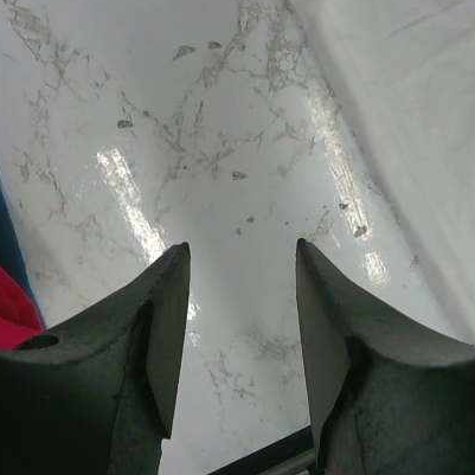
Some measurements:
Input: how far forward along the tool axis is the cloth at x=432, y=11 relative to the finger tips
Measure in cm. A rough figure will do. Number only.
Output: 22
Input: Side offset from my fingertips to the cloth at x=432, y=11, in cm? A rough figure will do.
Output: 13 to the right
